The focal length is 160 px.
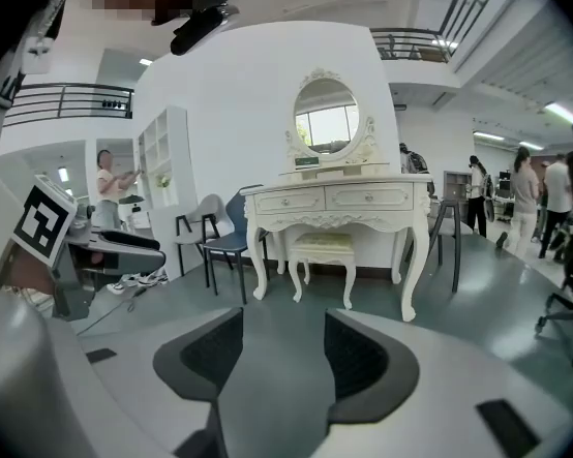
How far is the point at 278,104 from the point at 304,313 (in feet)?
4.79

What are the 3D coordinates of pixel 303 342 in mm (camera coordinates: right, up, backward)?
(85, -563, -669)

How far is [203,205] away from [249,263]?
2.508 feet

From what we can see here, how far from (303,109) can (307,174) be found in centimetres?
50.3

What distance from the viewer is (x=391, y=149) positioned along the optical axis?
81.3 cm

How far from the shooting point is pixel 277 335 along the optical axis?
732 mm

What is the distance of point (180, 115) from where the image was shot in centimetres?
129.6

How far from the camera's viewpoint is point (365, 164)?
0.82 meters

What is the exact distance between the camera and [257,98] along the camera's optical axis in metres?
1.05

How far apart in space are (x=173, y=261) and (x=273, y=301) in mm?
1143

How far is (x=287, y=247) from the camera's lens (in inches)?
52.21

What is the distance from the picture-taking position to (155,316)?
862 mm

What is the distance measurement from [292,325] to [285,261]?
616 millimetres

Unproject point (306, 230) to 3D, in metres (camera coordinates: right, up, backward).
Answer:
(0.160, -0.008, -1.231)

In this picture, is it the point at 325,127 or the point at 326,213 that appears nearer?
the point at 326,213

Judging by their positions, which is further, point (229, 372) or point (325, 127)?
point (325, 127)

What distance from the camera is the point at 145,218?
1.15 meters

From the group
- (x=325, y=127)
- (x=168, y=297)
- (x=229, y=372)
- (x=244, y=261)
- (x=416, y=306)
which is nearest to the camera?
(x=229, y=372)

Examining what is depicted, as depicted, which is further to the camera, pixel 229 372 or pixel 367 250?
pixel 367 250

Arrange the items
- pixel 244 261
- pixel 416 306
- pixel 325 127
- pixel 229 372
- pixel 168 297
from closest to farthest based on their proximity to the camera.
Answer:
pixel 229 372 < pixel 416 306 < pixel 325 127 < pixel 168 297 < pixel 244 261

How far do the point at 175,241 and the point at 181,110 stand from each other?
1.45 metres

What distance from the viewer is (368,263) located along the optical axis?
1.10m

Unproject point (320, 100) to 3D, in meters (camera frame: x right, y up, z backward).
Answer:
(0.234, 0.893, -0.901)
